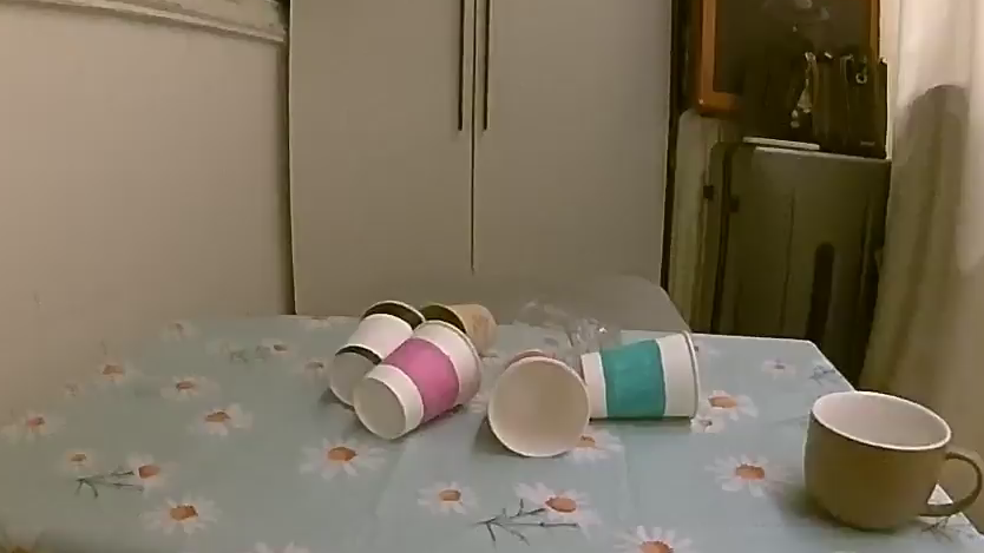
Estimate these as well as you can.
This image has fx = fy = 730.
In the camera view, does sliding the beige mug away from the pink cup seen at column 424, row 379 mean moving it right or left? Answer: right
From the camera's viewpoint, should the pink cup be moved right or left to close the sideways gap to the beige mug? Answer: right
